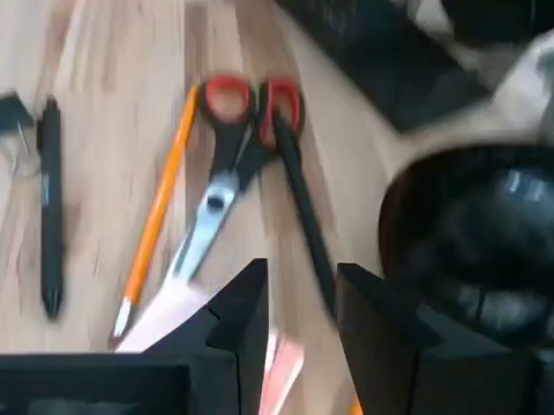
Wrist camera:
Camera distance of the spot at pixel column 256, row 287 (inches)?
3 in

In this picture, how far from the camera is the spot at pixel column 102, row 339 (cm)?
17 cm

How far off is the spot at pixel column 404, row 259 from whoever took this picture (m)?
0.17 m

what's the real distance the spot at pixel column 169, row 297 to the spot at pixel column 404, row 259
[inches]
4 in

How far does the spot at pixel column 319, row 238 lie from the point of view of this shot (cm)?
21 cm

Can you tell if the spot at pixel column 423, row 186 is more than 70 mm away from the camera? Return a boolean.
true

